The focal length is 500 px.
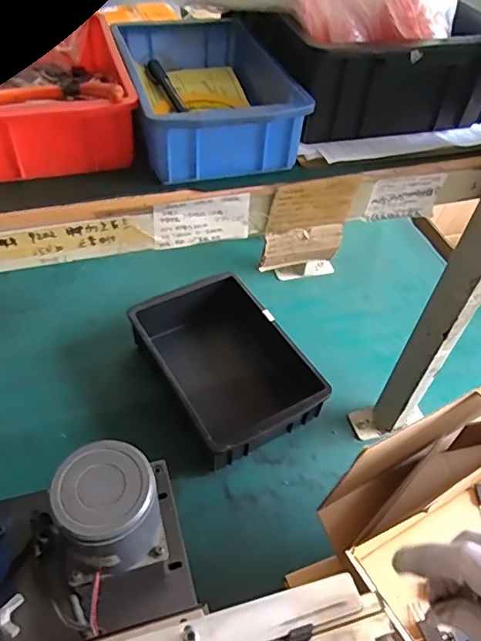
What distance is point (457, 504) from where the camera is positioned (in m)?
0.547

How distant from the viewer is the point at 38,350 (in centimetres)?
83.5

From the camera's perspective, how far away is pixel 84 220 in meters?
0.399

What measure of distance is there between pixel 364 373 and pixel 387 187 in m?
0.445

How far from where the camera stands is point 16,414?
2.413 feet

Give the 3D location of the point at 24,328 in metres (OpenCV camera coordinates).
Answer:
(-0.369, 0.014, 0.861)

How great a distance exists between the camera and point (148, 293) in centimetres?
94.1

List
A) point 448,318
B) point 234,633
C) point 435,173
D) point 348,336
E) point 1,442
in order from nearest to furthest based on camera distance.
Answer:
point 234,633 < point 435,173 < point 448,318 < point 1,442 < point 348,336

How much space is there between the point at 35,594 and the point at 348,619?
0.877 ft

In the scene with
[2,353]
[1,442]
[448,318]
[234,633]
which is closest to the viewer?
[234,633]

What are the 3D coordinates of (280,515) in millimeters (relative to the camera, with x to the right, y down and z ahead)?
(55, 267, 689)

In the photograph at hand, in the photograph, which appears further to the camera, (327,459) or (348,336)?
(348,336)

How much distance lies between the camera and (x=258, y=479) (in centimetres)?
71.9

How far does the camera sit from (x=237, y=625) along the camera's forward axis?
1.057 ft

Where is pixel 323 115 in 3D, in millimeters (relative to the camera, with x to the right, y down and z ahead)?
(72, -178, 437)

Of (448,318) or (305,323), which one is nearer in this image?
(448,318)

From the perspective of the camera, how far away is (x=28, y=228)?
389 millimetres

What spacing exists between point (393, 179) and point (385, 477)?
291mm

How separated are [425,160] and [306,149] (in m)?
0.112

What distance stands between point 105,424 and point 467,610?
0.553 meters

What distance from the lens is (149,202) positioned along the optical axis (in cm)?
40.2

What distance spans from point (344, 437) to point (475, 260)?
0.355 metres

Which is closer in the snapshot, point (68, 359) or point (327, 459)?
point (327, 459)
